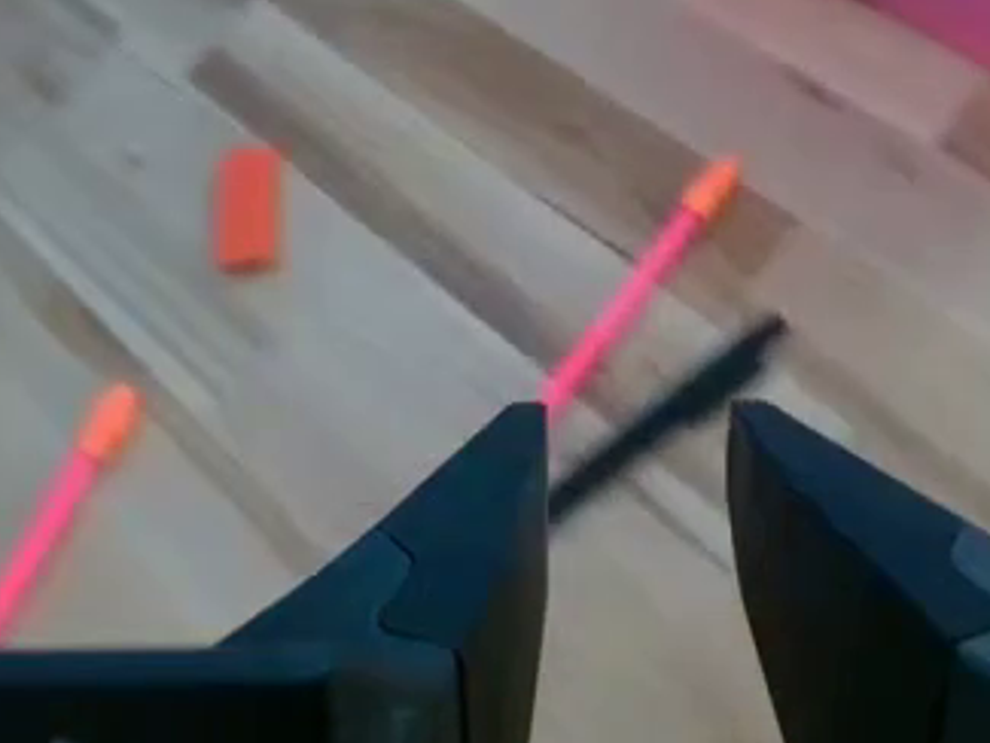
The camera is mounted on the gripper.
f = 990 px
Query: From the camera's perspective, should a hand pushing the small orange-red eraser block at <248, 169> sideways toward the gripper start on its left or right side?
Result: Left.
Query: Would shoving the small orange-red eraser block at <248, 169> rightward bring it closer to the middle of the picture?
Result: Yes.
